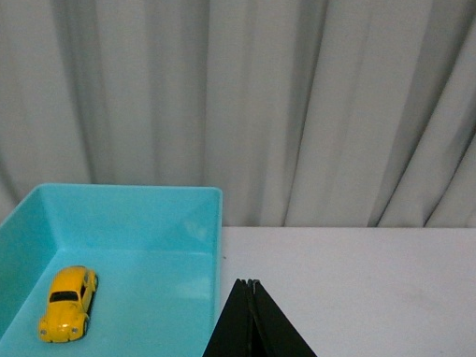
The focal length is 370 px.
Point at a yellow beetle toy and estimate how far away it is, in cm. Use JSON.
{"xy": [68, 303], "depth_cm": 39.2}
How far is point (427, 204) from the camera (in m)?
0.555
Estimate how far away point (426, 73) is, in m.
0.452
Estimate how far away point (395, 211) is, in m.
0.560
